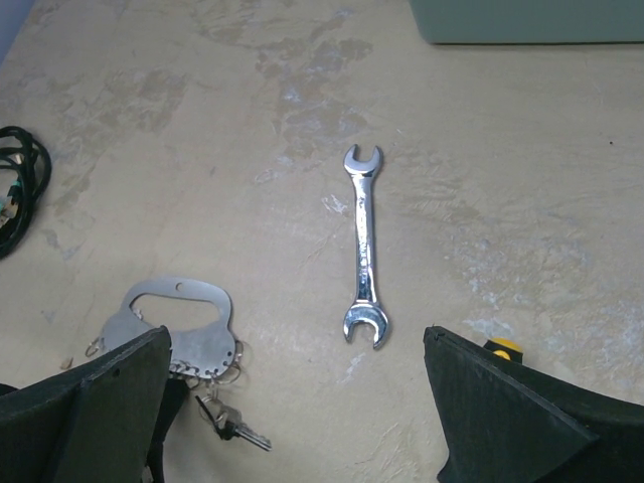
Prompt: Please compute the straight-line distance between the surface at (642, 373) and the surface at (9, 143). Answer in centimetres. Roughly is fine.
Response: approx 72 cm

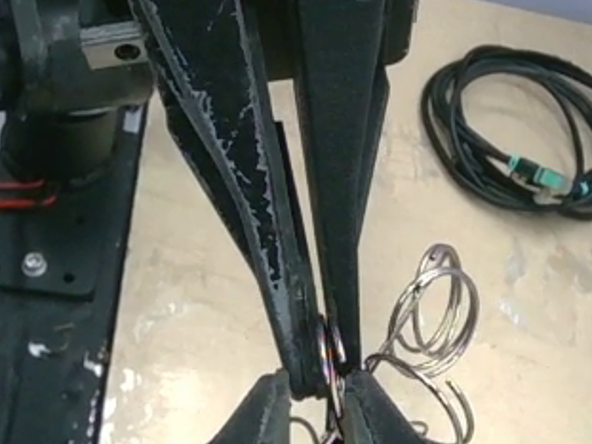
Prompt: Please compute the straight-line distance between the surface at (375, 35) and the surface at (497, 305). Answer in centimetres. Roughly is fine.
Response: approx 42 cm

